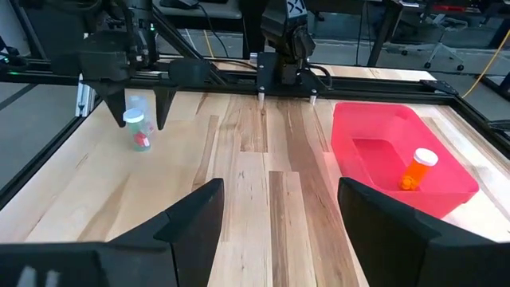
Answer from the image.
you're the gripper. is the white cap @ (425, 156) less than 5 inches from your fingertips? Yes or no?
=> no
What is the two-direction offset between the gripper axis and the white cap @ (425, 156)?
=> 7.8 inches to the right, then 2.9 inches down
